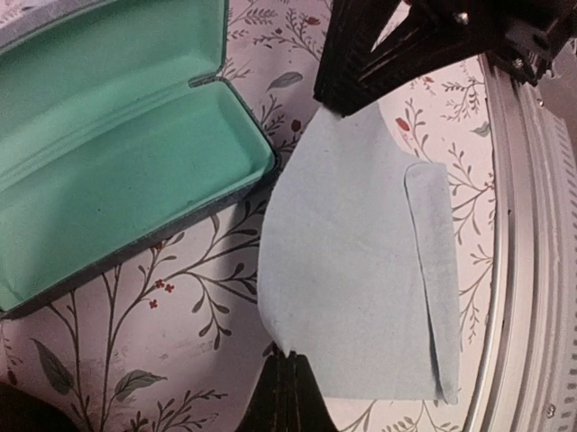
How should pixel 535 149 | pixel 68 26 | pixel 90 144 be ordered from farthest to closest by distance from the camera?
pixel 535 149 → pixel 90 144 → pixel 68 26

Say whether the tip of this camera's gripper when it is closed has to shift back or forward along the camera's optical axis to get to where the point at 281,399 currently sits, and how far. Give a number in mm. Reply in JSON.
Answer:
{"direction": "back", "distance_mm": 25}

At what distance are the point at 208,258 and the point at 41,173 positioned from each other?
0.102m

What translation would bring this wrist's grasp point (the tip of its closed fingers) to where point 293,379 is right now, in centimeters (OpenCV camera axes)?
(0.2, -0.5, -1.7)

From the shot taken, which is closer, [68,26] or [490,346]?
[68,26]

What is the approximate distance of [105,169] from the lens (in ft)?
0.457

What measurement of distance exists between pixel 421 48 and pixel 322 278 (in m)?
0.104

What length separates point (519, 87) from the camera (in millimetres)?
231

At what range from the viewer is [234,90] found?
0.149 metres

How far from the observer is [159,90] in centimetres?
13.8

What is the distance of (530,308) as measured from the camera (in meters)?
0.151

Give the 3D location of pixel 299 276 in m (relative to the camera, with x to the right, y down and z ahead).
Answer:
(0.006, 0.026, 0.120)

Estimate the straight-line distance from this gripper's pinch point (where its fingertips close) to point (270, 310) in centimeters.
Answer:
2.2

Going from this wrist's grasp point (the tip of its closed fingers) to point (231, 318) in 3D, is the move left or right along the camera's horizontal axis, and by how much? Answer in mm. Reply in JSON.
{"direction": "left", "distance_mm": 24}

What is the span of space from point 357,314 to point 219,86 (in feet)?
0.436

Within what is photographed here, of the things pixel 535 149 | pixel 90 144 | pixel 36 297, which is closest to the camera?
pixel 36 297

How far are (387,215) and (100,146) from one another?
152mm

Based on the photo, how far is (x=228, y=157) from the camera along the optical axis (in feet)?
0.496

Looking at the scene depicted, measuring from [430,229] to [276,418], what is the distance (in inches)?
5.12

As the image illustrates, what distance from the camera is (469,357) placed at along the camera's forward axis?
13.5 centimetres

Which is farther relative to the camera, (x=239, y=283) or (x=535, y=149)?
(x=535, y=149)

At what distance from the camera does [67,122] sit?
0.392ft

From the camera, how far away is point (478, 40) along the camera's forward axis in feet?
0.295

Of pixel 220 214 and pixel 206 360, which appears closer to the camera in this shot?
pixel 206 360

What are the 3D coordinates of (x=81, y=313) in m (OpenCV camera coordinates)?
(-0.095, 0.047, 0.116)

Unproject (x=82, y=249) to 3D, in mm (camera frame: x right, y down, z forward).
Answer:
(-96, 18, 124)
